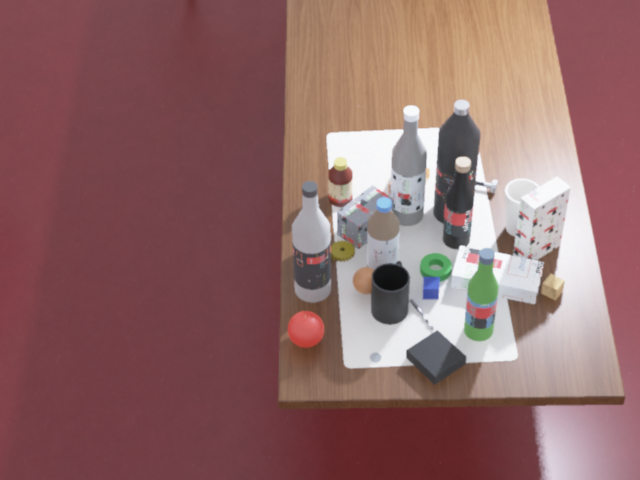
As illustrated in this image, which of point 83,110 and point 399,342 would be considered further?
point 83,110

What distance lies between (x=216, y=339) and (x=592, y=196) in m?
1.17

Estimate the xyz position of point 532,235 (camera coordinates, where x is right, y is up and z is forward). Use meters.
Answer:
(0.439, 0.009, 2.713)

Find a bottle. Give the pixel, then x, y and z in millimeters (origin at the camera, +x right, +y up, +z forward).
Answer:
(454, 147), at (276, 190, 2694)

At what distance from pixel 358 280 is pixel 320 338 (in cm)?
16.0

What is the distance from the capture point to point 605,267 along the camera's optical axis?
3591 mm

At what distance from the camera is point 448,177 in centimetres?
276.1

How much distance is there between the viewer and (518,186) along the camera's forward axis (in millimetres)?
2807

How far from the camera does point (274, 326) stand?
11.381ft

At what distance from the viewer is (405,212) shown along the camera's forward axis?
283.4 centimetres

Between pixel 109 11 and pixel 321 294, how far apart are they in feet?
6.68

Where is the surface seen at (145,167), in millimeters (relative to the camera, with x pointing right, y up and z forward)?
(-517, 215, 3889)

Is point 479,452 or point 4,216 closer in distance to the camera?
point 479,452

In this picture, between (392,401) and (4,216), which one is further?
(4,216)

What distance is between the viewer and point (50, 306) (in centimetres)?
352.8

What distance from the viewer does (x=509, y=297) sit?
271.4 cm

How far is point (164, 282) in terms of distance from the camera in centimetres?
358.0

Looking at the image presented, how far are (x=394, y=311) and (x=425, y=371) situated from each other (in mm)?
146
